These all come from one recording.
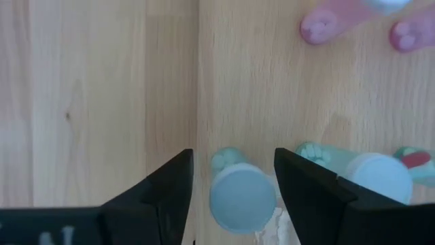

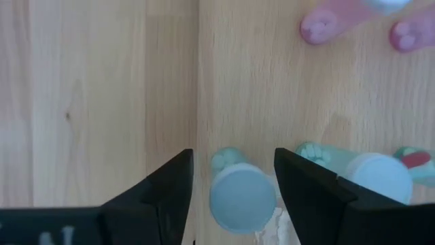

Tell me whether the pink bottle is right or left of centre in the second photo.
Right.
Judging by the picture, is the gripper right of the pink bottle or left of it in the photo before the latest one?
Left.
